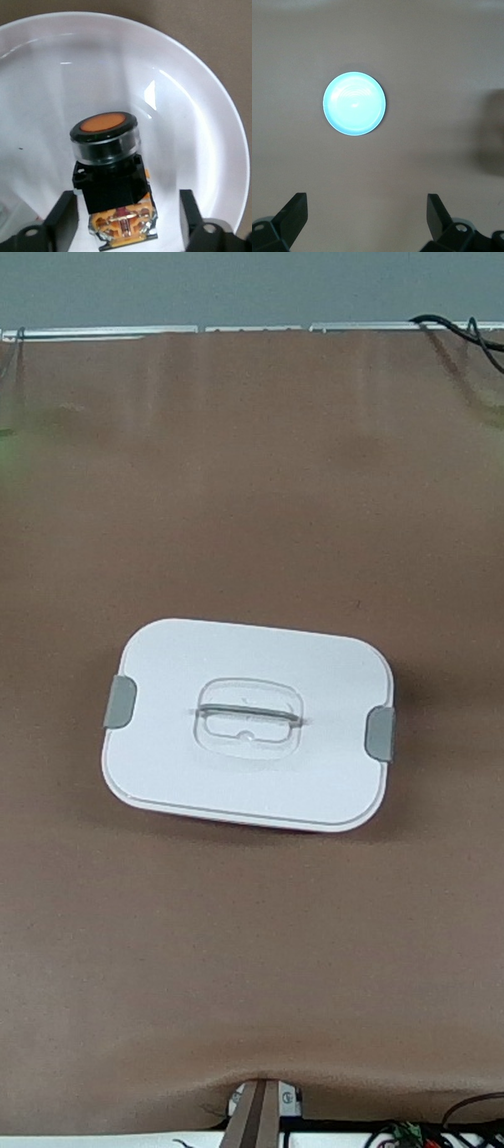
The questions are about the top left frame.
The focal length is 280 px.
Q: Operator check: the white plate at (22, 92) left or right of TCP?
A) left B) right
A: A)
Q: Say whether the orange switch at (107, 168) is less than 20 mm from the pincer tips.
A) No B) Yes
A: A)
